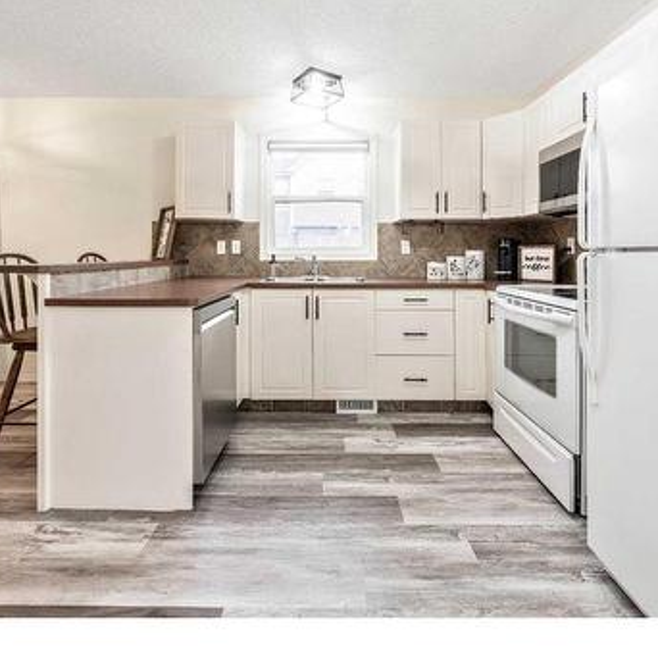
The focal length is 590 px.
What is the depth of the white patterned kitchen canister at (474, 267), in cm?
443.8
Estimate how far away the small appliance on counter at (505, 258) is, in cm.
443.0
